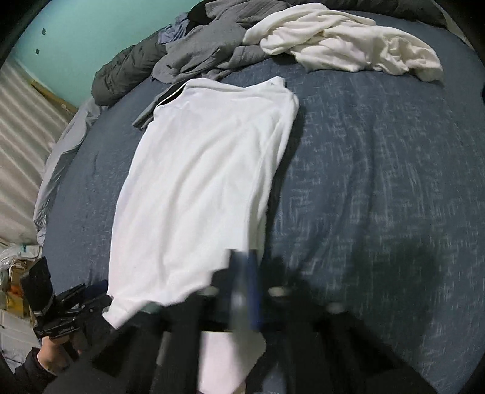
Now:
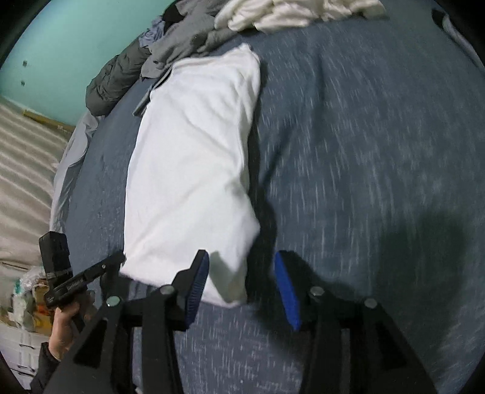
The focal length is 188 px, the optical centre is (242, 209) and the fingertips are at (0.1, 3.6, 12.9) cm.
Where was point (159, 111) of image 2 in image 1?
[161, 137]
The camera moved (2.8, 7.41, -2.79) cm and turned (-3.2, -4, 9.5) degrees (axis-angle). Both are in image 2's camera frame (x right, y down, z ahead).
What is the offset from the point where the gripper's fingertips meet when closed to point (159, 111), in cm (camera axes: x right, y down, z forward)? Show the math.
In image 1: (161, 137)
Lens distortion: too large to triangulate
Estimated depth ≈ 24.7 cm
Right of the camera ≈ -13.2 cm
Down from the camera ≈ -15.5 cm
From the fingertips = (right, down, depth) − fingertips = (-13.2, -15.5, 24.7) − (0.1, 3.6, 12.9) = (-13.3, -19.1, 11.8) cm
If I closed now, would that point be between the fingertips? no
